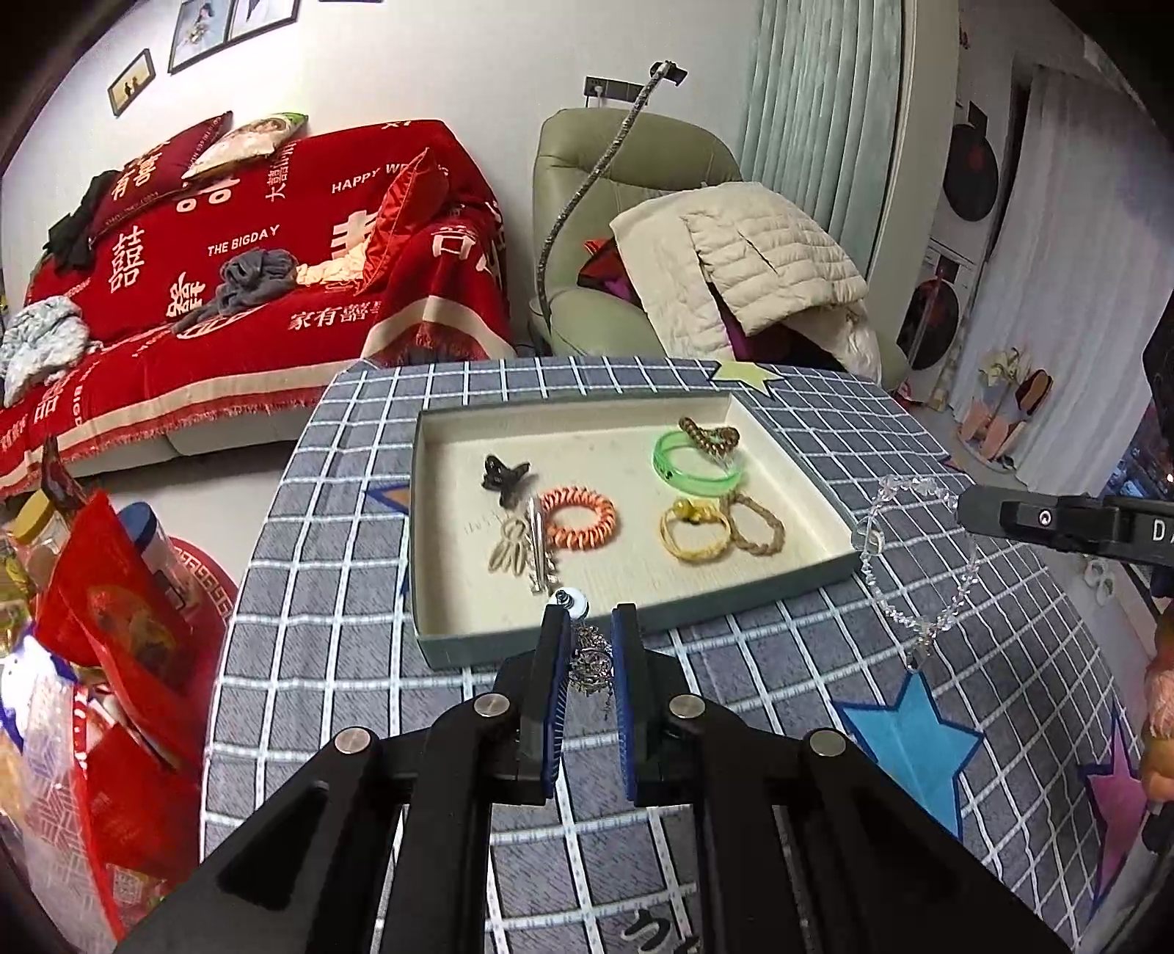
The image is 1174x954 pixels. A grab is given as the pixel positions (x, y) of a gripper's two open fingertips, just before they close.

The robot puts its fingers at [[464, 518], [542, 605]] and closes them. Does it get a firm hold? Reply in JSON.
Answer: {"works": false, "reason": "slips"}

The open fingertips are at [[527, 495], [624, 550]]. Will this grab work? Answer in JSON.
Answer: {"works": true}

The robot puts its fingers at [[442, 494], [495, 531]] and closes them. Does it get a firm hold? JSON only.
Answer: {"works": false, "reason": "misses"}

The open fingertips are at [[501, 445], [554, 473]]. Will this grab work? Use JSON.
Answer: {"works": false, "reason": "misses"}

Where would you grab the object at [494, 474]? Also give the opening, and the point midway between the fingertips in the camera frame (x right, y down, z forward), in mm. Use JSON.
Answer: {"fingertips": [[477, 470], [531, 503]], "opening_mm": 54, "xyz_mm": [-64, -12, 322]}

